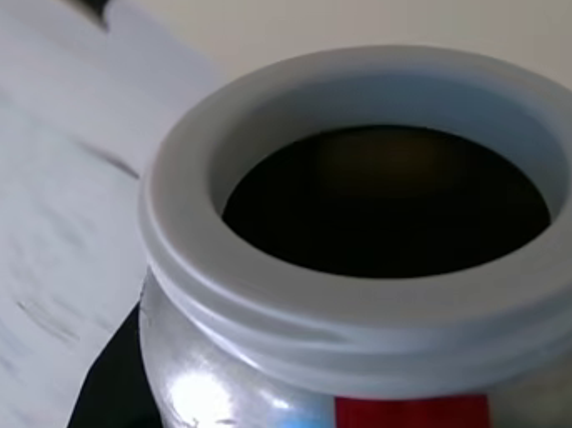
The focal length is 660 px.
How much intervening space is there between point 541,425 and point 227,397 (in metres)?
0.033

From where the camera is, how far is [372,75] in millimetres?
87

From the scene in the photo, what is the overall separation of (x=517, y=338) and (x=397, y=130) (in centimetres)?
3.9

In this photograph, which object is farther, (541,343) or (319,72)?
(319,72)

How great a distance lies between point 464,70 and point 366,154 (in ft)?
0.059

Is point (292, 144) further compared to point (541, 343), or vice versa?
point (292, 144)

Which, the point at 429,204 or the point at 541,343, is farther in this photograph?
the point at 429,204

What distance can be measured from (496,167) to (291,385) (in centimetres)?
4.3

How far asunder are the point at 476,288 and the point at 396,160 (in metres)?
0.035

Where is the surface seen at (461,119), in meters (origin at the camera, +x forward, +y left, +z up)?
(0.088, -0.024, 0.013)

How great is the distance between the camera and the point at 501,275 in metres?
0.063

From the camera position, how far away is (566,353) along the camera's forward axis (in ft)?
0.219

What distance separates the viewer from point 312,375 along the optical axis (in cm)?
6.5

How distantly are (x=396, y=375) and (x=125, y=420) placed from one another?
0.036m

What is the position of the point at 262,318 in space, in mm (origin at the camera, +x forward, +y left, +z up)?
(63, 2, -10)

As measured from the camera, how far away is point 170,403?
7.6 centimetres

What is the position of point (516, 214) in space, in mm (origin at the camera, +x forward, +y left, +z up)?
(90, -32, 0)

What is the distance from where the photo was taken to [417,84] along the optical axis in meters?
0.087

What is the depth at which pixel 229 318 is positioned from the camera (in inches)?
2.58

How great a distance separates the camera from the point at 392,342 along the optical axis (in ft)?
0.198

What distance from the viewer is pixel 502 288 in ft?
0.203
